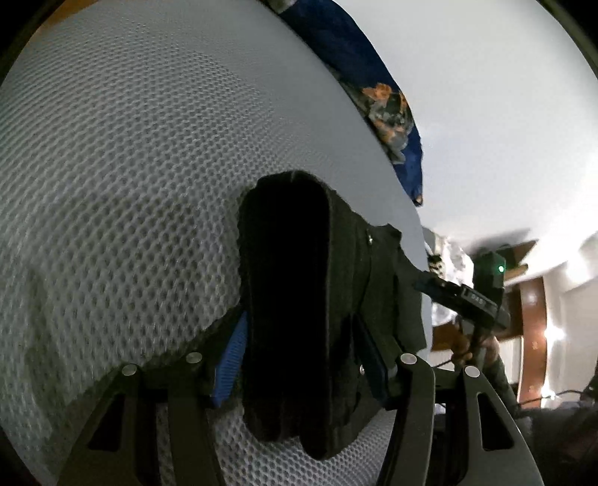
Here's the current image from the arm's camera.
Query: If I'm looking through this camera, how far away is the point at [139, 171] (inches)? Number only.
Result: 3.9
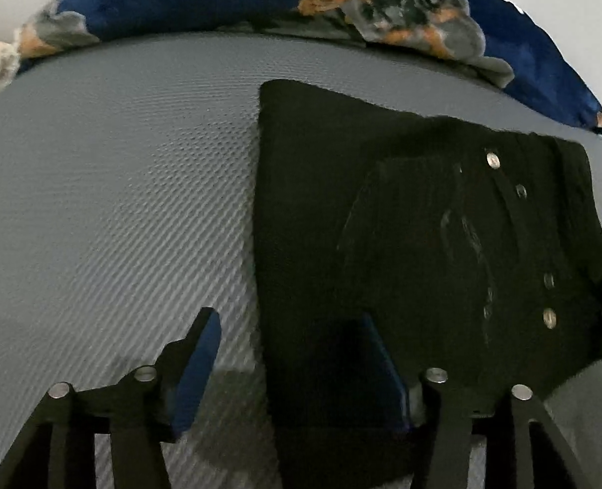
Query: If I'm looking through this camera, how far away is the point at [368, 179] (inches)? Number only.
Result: 6.5
